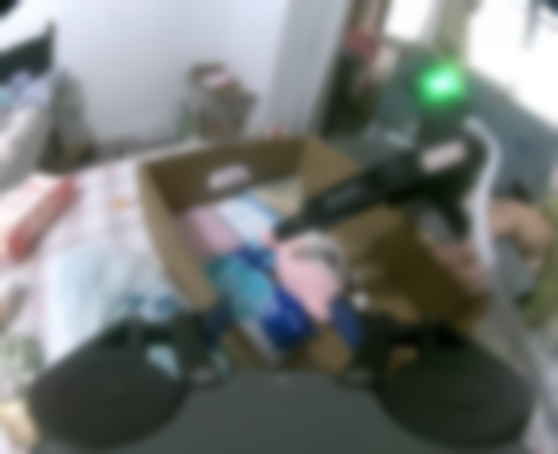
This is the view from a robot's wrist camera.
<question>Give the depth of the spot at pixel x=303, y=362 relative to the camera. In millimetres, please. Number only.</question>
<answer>255</answer>
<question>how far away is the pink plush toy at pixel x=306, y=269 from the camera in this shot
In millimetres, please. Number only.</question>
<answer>266</answer>
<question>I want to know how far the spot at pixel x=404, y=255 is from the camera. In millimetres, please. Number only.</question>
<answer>332</answer>
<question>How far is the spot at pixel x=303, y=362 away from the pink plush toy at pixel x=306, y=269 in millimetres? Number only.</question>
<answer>100</answer>
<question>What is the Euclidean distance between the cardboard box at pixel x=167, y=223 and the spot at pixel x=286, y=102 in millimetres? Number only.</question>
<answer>1537</answer>
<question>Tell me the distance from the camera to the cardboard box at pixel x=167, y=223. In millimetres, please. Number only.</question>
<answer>212</answer>
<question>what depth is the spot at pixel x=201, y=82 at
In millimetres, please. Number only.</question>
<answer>1421</answer>
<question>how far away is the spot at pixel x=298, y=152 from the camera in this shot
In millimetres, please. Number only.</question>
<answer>430</answer>
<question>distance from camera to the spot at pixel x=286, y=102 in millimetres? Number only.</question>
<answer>1489</answer>
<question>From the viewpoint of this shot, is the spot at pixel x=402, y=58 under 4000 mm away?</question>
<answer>Yes</answer>
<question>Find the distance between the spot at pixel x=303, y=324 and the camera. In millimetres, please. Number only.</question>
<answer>250</answer>
